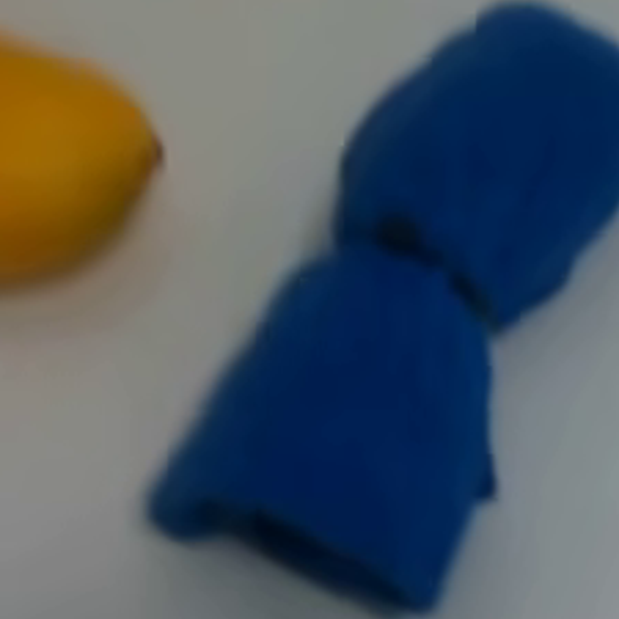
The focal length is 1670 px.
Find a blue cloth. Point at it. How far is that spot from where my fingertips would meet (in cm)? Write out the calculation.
Where the fingertips would meet: at (560, 521), depth ~ 12.0 cm
Blue cloth: at (334, 452), depth ~ 37.1 cm
Forward = object depth - fingertip depth = 37.1 - 12.0 = 25.1 cm
Right of the fingertips ~ -4.5 cm
Down from the fingertips ~ 4.7 cm
Total distance = sqrt(forward**2 + right**2 + down**2) = sqrt(25.1**2 + (-4.5)**2 + 4.7**2) = 25.9 cm
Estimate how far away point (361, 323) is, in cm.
38.8
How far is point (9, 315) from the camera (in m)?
0.452
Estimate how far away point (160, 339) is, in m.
0.445
